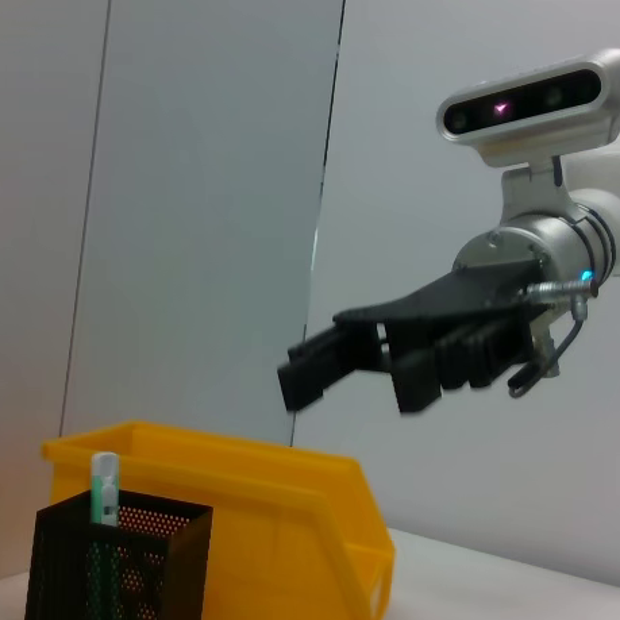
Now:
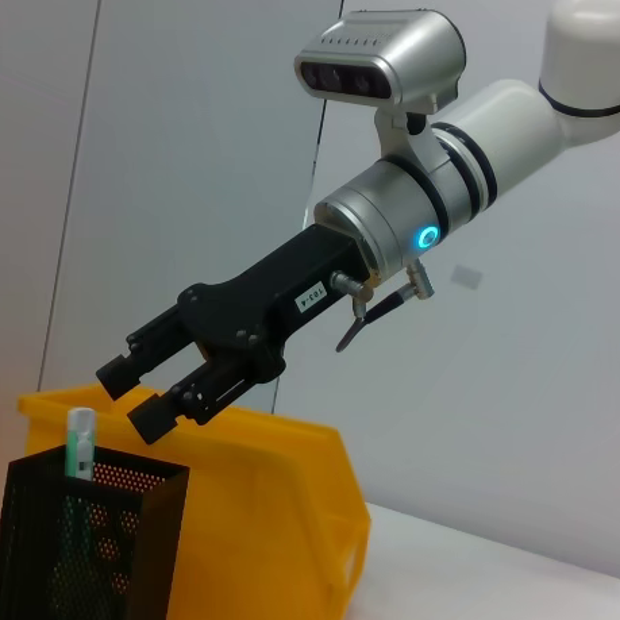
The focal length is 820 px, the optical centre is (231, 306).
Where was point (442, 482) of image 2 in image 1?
[466, 507]
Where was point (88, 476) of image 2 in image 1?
[113, 520]
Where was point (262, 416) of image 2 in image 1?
[281, 450]
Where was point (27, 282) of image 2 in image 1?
[45, 330]
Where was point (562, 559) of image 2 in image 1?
[591, 579]
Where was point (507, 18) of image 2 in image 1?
[501, 45]
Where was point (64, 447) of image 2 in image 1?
[89, 493]
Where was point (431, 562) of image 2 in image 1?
[459, 589]
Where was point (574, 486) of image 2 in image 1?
[599, 505]
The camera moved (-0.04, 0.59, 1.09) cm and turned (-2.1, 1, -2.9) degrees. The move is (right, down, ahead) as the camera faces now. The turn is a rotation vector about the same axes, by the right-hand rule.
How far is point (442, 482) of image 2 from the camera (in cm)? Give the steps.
Match in image 1: (466, 507)
Lens distortion: small
Without the rotation = (466, 507) rotated by (2.1, -1, 2.9) degrees = (439, 486)
Shift in y = 486 - 482 = 4 px, too small to triangulate
Depth ≈ 90.3 cm
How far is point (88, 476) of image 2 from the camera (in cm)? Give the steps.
Match in image 1: (113, 520)
Lens distortion: small
Without the rotation = (113, 520) rotated by (2.1, -1, 2.9) degrees = (90, 482)
Shift in y = 482 - 476 = 6 px, too small to triangulate
Depth ≈ 45.4 cm
